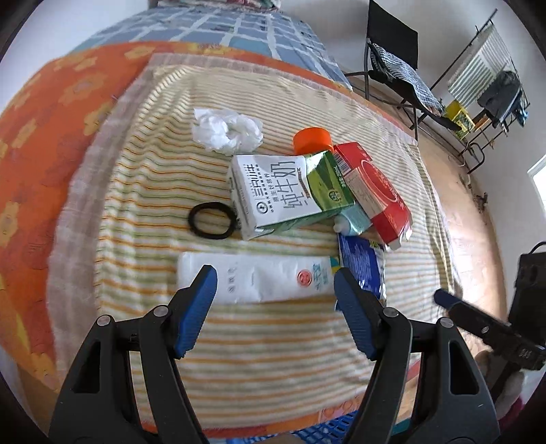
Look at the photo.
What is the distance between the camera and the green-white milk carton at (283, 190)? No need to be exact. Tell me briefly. Looks like 0.17 m.
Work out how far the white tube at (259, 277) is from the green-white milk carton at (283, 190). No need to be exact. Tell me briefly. That's roughly 0.07 m.
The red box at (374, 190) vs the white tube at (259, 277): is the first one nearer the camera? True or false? False.
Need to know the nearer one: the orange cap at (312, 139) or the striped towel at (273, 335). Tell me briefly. The nearer one is the striped towel.
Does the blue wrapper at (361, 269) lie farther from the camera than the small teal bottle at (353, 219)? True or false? False.
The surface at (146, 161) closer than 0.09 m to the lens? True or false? False.
